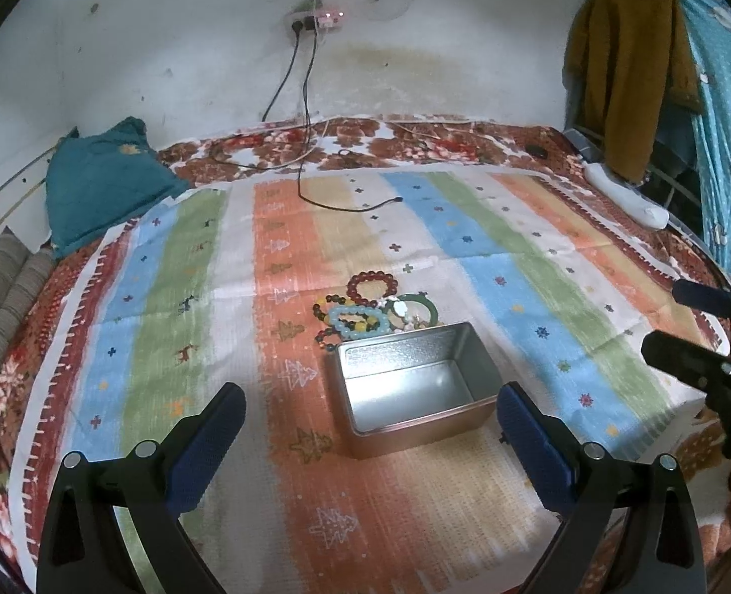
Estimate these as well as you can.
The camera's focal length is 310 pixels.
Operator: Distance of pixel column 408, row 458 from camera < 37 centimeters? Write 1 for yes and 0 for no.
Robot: 1
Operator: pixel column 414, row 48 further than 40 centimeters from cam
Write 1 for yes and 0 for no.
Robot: 1
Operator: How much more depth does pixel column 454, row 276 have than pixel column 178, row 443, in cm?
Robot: Estimated 38.6 centimeters.
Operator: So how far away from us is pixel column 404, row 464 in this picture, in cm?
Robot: About 25.4 centimeters from the camera.
